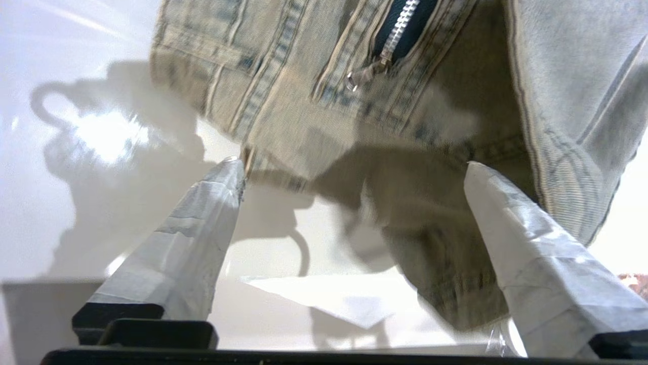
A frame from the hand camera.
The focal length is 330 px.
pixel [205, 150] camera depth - 24.1 centimetres
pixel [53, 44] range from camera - 21.2 centimetres
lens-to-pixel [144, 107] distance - 22.9 centimetres
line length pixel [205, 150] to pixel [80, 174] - 8.7 centimetres
